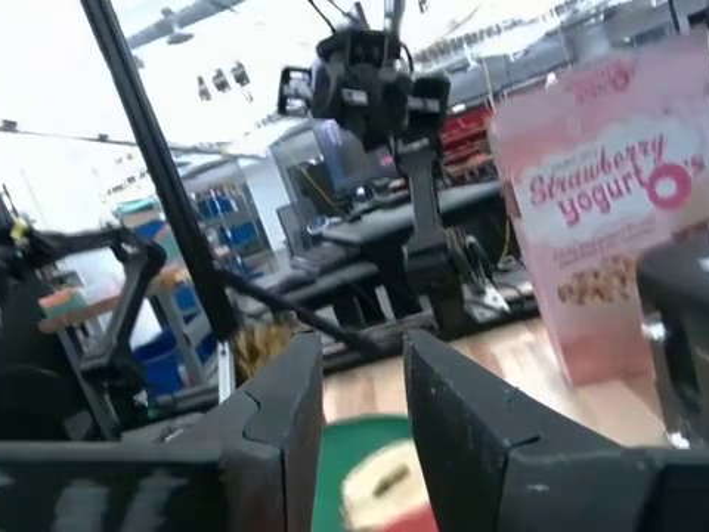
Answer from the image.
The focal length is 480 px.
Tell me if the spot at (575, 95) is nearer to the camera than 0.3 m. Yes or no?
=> no
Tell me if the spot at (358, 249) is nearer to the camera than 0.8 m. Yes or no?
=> no
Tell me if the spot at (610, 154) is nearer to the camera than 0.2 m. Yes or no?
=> no
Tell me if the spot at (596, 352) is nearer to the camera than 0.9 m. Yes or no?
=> yes
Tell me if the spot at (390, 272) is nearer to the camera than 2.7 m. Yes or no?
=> yes
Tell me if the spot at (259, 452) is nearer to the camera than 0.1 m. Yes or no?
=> yes
